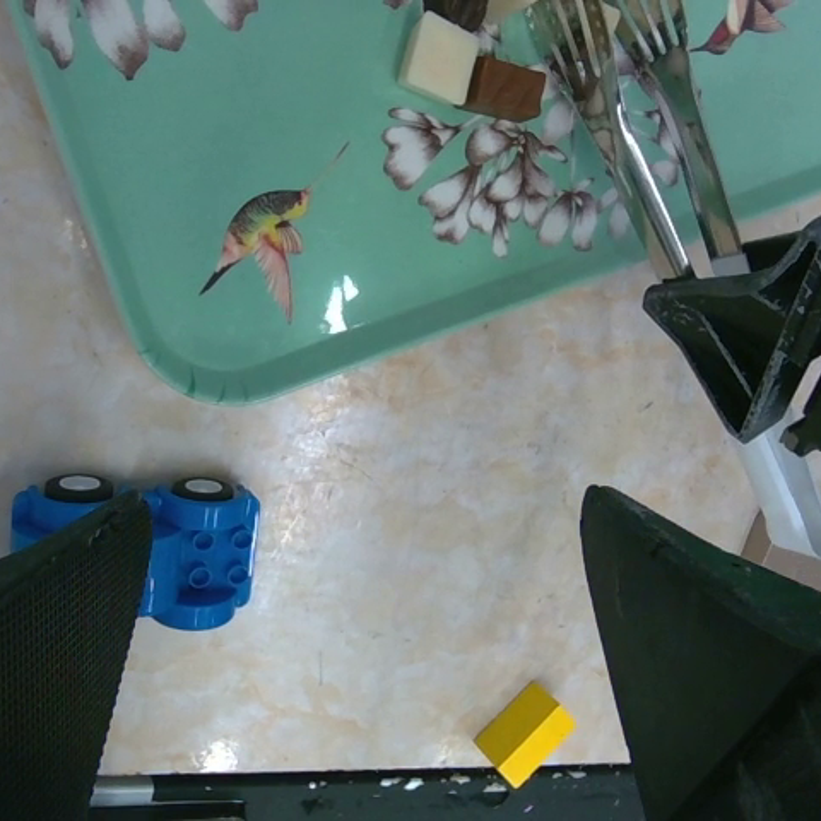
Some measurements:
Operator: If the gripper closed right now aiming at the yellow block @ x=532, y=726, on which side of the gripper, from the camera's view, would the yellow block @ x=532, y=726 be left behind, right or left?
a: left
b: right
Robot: b
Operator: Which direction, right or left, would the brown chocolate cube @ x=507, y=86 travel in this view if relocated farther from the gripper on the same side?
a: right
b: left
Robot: a
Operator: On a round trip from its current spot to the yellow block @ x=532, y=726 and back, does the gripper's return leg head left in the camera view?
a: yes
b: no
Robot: a
